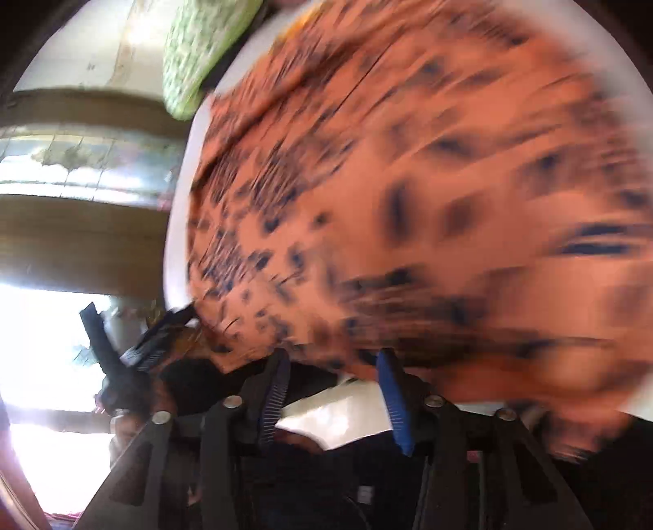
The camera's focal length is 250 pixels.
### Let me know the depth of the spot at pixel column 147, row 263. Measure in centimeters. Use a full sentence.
Along the camera's viewing axis, the spot at pixel column 147, row 263 is 87.6 cm out.

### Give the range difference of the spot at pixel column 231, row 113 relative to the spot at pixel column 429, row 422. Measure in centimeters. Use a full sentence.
Seen from the camera, the spot at pixel column 231, row 113 lies further off than the spot at pixel column 429, row 422 by about 19.2 cm.

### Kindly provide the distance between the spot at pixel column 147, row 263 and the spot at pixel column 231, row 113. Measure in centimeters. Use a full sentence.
The estimated distance from the spot at pixel column 231, row 113 to the spot at pixel column 147, row 263 is 90.7 cm.

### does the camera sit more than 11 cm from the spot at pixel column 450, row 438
No.

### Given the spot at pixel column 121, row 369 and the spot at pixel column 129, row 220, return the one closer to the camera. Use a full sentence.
In the depth comparison of the spot at pixel column 121, row 369 and the spot at pixel column 129, row 220, the closer one is the spot at pixel column 121, row 369.

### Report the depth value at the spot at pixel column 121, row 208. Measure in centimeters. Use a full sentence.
The z-distance from the camera to the spot at pixel column 121, row 208 is 75.8 cm.

